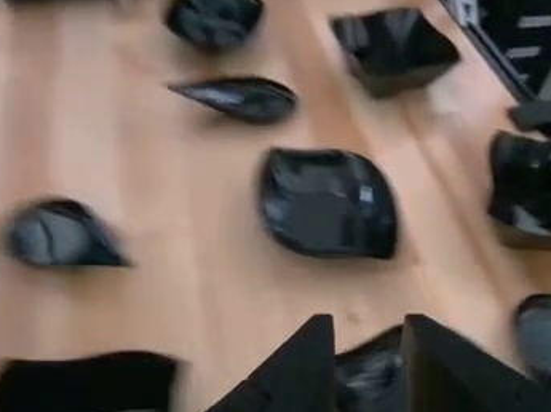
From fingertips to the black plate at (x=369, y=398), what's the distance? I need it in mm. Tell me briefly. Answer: The black plate at (x=369, y=398) is located 148 mm from the end effector's fingertips.
